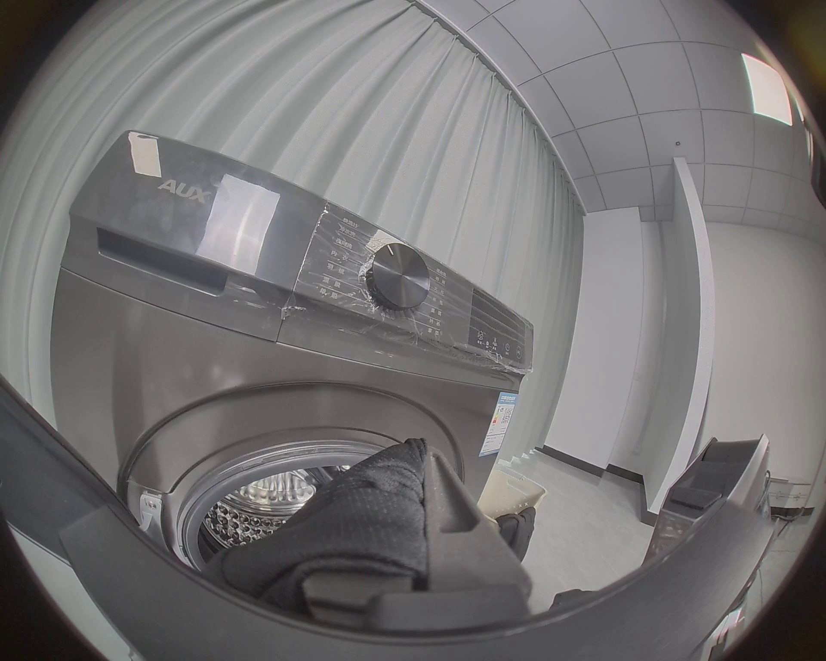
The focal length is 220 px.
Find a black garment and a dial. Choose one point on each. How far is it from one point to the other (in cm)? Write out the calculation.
Black garment: pixel (514, 524), depth ≈ 44.5 cm
Dial: pixel (397, 276), depth ≈ 18.8 cm
Gap in the image plane ≈ 63.5 cm
Depth gap = 44.5 − 18.8 = 25.7 cm
Total distance = √(gap in the image plane² + depth gap²) = √(63.5² + 25.7²) = 68.5 cm
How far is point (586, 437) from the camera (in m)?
1.691
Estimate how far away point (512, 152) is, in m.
1.204
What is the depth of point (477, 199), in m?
1.026
